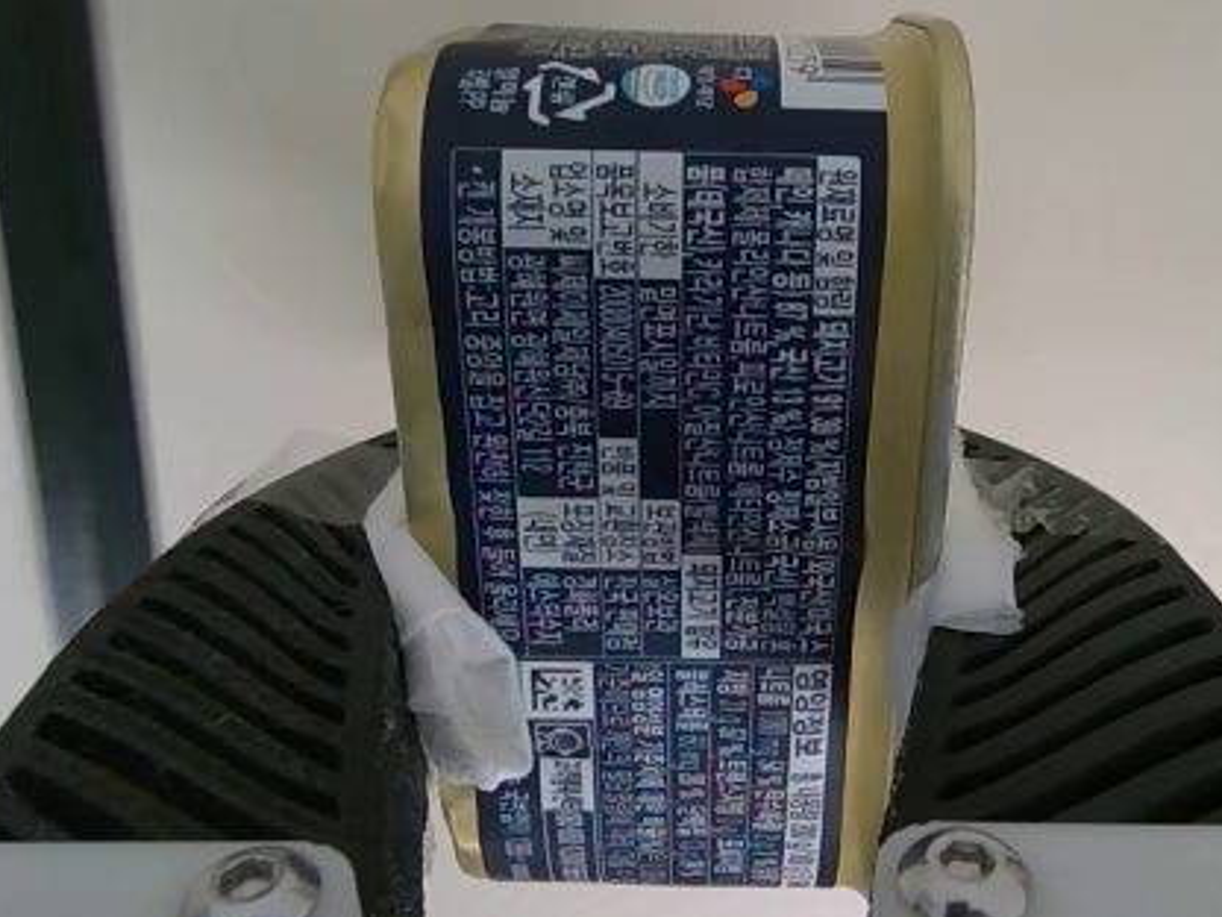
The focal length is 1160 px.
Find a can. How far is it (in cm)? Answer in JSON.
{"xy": [677, 254], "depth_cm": 9.0}
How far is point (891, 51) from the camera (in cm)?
8.9
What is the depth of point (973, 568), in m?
0.098
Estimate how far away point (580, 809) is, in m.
0.109
